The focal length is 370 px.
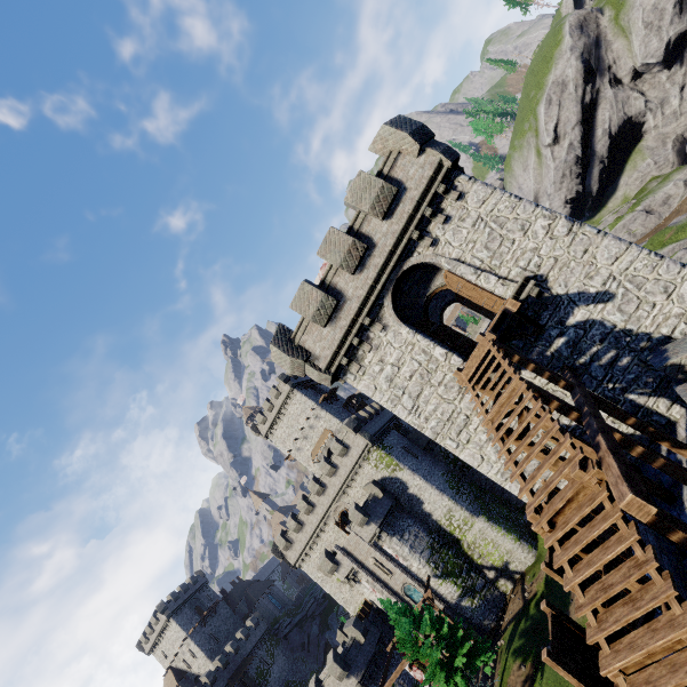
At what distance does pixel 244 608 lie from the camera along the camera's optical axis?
75.5 metres

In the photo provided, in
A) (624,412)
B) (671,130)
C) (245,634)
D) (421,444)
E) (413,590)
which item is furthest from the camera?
(245,634)

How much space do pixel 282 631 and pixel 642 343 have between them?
82873mm

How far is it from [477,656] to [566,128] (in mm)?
69547

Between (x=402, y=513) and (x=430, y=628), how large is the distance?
1444 cm

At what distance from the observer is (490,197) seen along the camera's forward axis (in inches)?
551

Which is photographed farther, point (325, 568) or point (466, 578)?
point (325, 568)

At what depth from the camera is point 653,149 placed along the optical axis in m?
57.8

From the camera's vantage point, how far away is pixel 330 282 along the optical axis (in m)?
15.8

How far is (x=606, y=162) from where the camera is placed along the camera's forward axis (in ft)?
195

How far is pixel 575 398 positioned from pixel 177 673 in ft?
296

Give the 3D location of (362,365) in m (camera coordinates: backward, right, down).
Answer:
(-15.95, 0.86, 0.92)

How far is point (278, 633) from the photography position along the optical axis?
7068 cm

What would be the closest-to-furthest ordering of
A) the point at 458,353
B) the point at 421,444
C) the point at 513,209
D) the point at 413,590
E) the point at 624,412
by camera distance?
the point at 624,412 → the point at 513,209 → the point at 458,353 → the point at 413,590 → the point at 421,444

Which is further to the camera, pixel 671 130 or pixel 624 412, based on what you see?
pixel 671 130

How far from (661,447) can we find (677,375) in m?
3.08

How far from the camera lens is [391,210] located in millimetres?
14849

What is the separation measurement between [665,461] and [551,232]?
328 inches

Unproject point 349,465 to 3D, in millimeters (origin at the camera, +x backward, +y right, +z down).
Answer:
(-44439, 714, 14659)

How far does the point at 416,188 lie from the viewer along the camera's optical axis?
47.5 ft

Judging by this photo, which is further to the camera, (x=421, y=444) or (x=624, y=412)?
(x=421, y=444)

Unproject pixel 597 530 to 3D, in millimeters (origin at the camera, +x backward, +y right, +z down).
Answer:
(-6340, 4320, 3176)

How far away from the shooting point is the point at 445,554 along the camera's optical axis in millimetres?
39304
